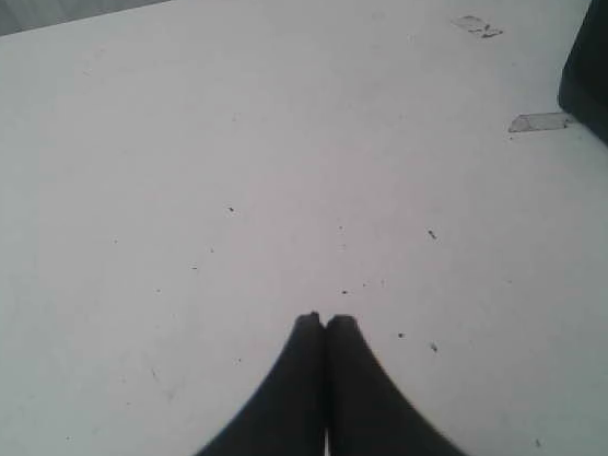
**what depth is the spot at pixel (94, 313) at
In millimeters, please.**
about 336 mm

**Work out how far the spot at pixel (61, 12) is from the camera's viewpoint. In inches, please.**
about 28.1 in

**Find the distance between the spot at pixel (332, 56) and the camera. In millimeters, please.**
about 534 mm

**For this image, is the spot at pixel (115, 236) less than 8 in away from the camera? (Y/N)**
N

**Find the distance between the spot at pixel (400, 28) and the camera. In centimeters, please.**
about 55.2 cm

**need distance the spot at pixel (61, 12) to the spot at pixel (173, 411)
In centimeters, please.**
about 63.1 cm

